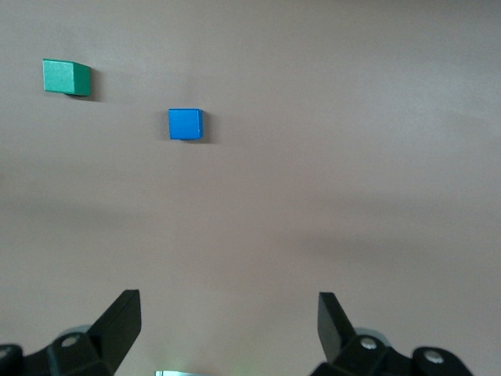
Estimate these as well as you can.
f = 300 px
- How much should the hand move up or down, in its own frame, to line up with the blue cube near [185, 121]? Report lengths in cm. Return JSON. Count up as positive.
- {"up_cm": 13.3}
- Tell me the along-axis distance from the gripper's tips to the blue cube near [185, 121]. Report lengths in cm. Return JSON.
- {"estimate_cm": 35.5}
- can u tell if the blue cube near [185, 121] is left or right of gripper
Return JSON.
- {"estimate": "left"}
